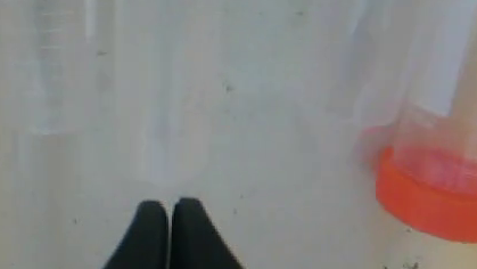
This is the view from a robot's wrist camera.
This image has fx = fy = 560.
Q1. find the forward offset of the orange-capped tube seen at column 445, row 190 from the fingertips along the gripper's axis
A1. Roughly 3.0 cm.

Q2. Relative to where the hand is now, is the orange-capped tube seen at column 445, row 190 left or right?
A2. Easy: right.

